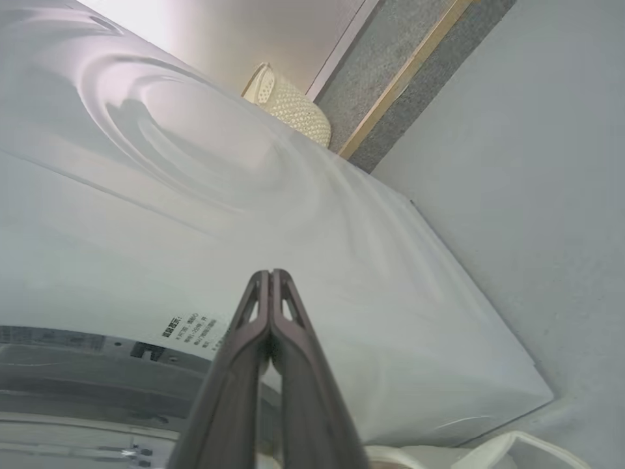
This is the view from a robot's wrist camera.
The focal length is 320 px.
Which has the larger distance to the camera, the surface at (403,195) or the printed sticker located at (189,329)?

the surface at (403,195)

